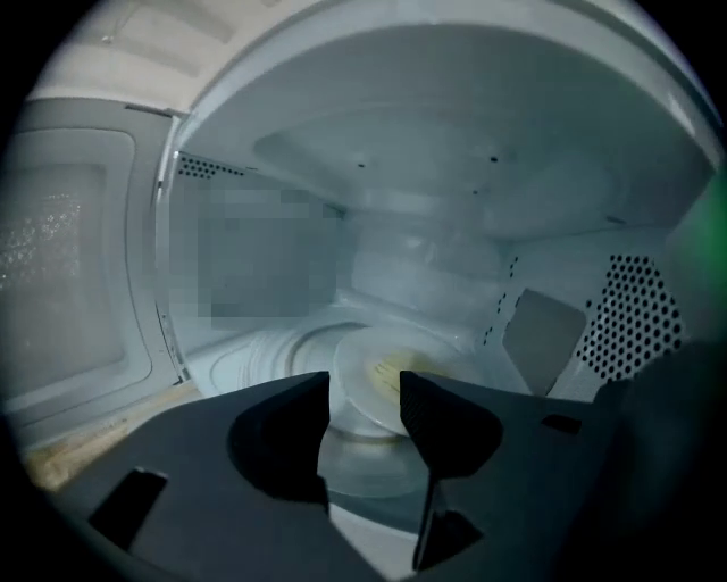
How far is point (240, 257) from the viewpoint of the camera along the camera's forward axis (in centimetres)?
13.8

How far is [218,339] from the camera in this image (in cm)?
12.6

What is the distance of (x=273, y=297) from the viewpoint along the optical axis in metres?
0.183

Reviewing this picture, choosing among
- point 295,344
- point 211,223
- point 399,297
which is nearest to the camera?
point 211,223

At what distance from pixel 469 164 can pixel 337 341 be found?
21.5 cm

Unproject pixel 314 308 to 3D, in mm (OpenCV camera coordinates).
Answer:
(-73, 28, 242)

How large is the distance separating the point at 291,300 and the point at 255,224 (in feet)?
0.327

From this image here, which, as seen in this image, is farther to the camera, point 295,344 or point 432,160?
point 295,344

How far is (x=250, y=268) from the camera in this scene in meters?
0.150

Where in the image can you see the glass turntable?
[365,471]

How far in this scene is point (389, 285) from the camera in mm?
264

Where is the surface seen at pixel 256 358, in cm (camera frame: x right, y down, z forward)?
(-9.8, 6.3, 13.4)

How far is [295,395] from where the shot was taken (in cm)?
6.4

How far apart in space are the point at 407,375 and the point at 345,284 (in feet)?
0.684

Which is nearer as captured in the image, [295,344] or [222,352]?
[222,352]

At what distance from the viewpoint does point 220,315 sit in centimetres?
13.0

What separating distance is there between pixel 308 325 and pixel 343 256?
0.405ft

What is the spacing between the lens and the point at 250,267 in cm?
15.0
